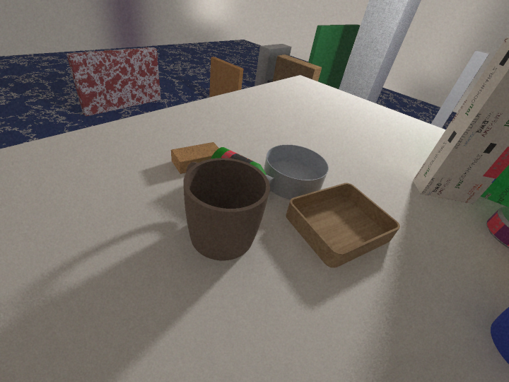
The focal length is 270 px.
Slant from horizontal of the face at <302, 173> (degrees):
0°
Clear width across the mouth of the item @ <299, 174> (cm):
10.5 cm
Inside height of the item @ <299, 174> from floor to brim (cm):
3.5 cm
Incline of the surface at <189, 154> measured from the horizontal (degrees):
0°
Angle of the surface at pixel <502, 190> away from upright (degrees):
0°
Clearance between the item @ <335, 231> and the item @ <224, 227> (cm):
5.7 cm
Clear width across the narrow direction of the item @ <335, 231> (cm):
10.4 cm
